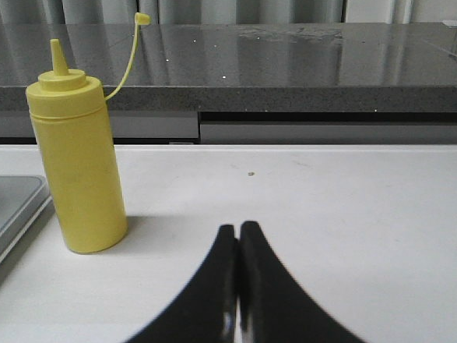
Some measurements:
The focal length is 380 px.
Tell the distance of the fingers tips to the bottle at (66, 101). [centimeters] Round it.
25cm
